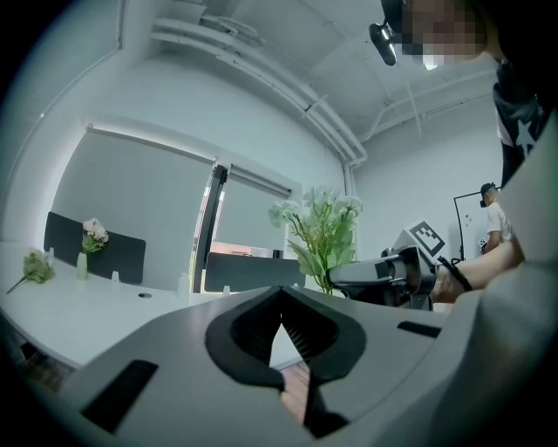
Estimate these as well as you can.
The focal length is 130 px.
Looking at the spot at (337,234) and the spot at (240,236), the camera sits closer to the spot at (337,234).
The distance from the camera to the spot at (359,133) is 192.7 centimeters.
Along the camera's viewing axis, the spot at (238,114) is 99.2 centimeters out.
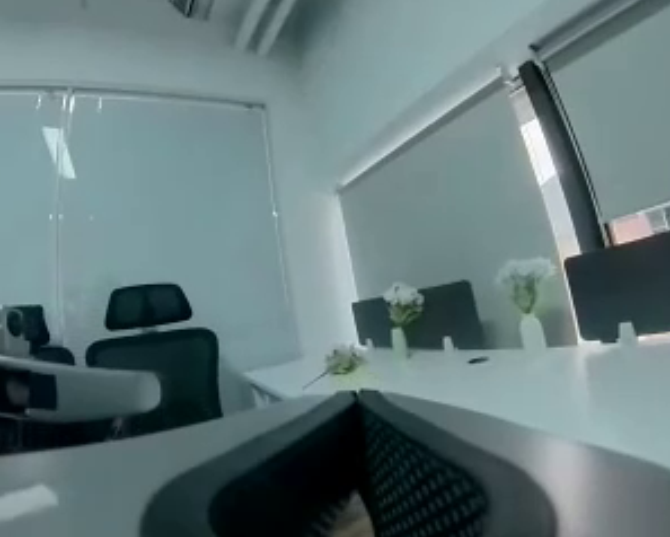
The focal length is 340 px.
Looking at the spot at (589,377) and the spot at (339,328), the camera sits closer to the spot at (589,377).
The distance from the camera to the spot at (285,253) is 194.5 centimeters.
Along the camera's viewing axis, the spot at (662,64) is 61.1 centimeters out.
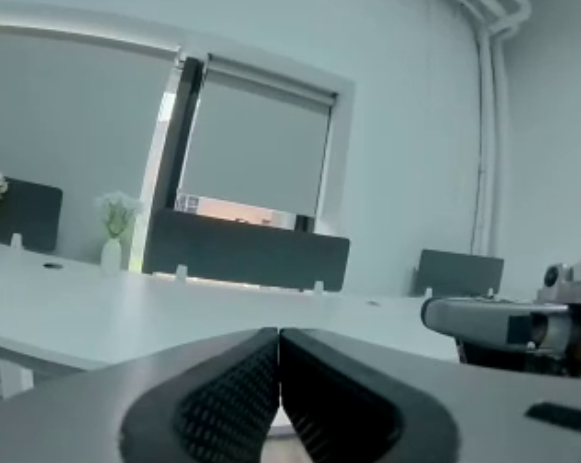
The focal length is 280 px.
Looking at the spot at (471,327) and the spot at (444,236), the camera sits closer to the spot at (471,327).
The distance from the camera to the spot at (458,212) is 156.2 centimeters.
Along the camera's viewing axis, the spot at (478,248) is 159.0 centimeters out.
